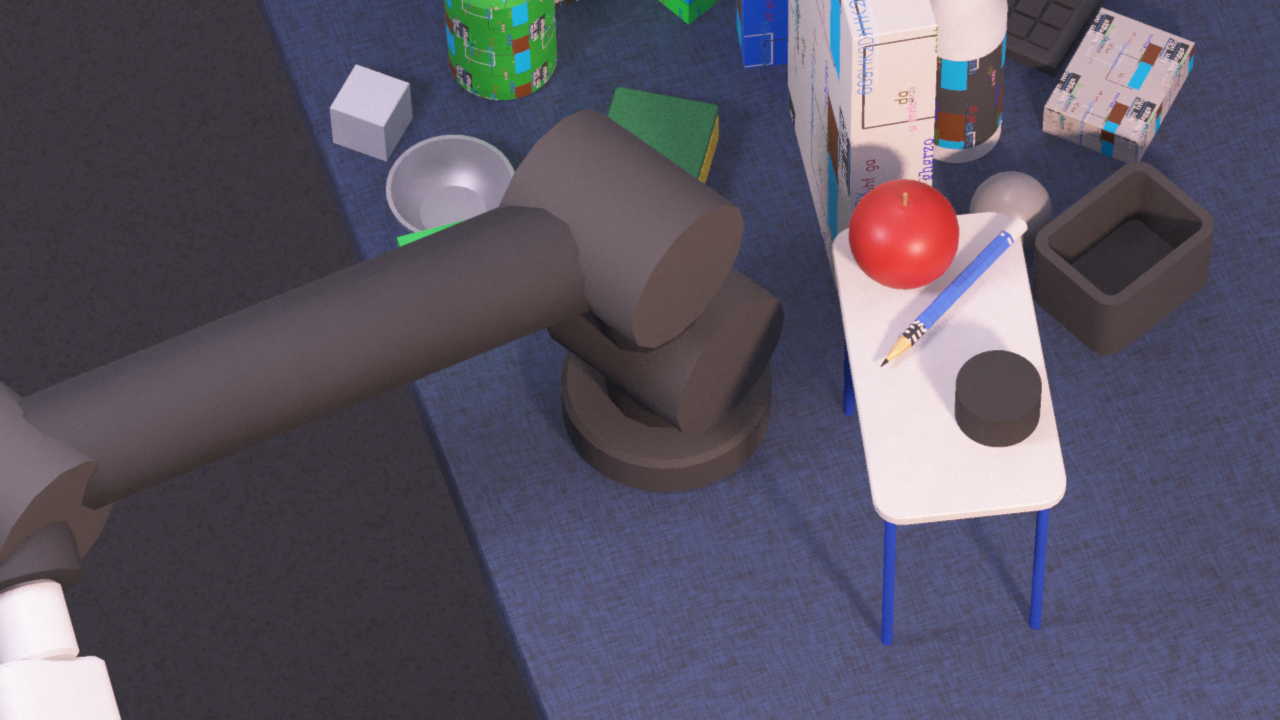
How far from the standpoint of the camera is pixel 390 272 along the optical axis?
11.232ft

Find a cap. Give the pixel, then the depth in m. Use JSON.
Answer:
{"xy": [998, 398], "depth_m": 3.434}

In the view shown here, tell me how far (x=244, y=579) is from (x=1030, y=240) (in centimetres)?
94.1

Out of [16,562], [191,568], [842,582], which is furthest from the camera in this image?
[191,568]

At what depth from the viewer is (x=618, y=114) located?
3.768 metres

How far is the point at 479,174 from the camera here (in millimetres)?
3770

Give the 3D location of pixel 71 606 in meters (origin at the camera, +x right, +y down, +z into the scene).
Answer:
(-0.436, 0.189, 4.416)

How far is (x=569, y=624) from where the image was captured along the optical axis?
3.586m

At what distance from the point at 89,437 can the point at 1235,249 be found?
31.48 inches

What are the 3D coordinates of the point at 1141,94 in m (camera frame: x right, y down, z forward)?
(0.329, -0.174, 3.777)

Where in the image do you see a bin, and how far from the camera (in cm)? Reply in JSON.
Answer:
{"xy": [1122, 258], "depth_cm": 373.3}

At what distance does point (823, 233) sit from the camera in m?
3.743

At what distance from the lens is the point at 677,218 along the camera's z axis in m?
3.409

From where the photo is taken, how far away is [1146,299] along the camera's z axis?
3670mm

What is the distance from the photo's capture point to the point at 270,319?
3.416 m

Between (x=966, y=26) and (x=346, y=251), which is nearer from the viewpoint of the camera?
(x=966, y=26)

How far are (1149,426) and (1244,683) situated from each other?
198 mm

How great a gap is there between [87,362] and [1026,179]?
42.73 inches
